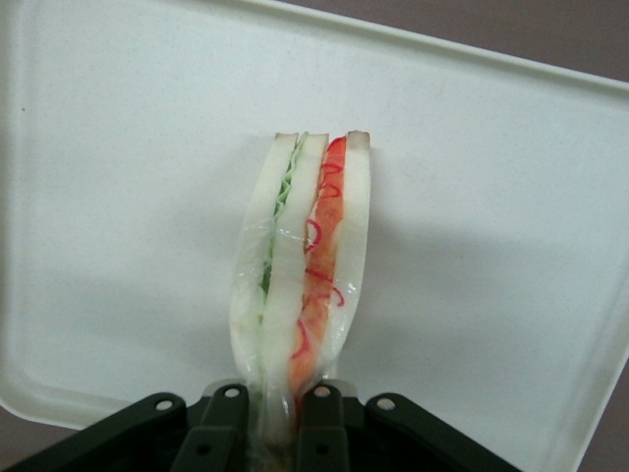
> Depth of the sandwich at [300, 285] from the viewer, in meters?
Estimated at 0.133 meters.
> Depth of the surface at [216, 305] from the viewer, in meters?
Estimated at 0.233 meters.
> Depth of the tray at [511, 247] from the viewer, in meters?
Estimated at 0.221 meters.
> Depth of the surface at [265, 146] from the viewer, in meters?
Estimated at 0.211 meters.
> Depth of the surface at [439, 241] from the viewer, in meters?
Estimated at 0.221 meters.
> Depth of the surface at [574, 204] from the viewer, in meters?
Estimated at 0.215 meters.
